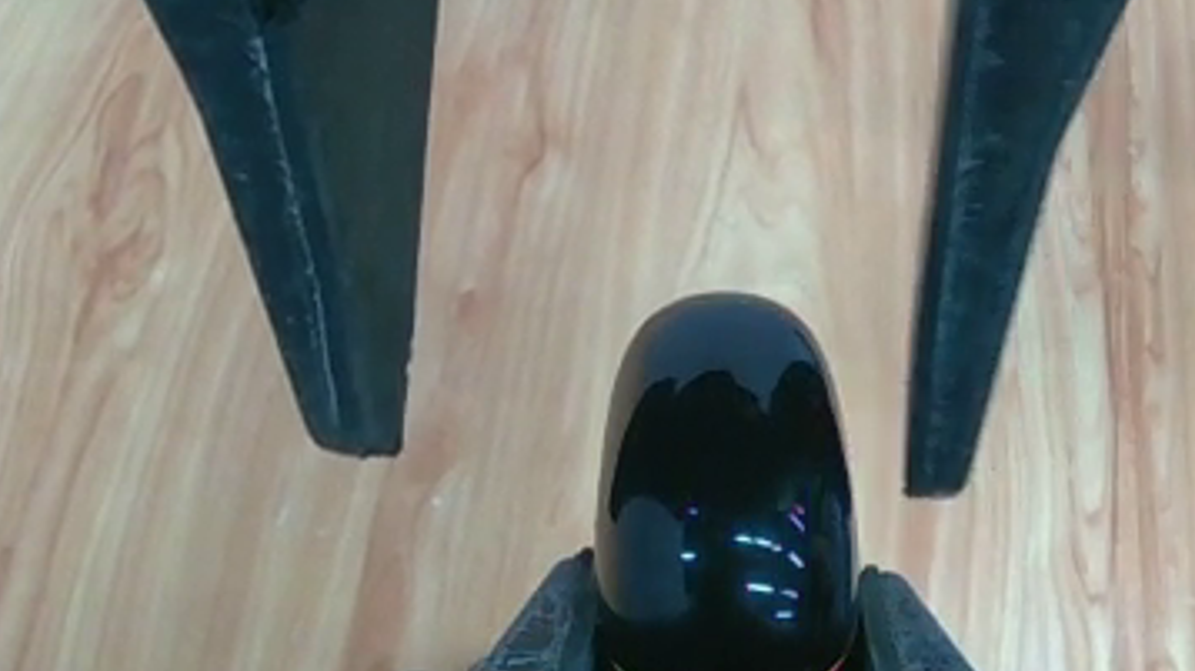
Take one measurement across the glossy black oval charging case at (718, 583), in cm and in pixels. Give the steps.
Physical size ≈ 2.1 cm
Edges: (599, 587), (853, 580)
Size in pixels = √((853 - 599)² + (587 - 580)²) = 254 px
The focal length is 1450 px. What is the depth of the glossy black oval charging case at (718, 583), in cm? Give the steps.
Distance = focal length · physical size / size in pixels = 1450 · 2.1 / 254 = 12.0 cm
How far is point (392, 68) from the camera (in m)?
0.143
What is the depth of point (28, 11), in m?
0.458
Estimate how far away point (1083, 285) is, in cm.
45.0
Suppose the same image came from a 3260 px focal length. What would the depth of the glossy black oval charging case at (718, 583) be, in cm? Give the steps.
Distance = focal length · physical size / size in pixels = 3260 · 2.1 / 254 = 27.0 cm
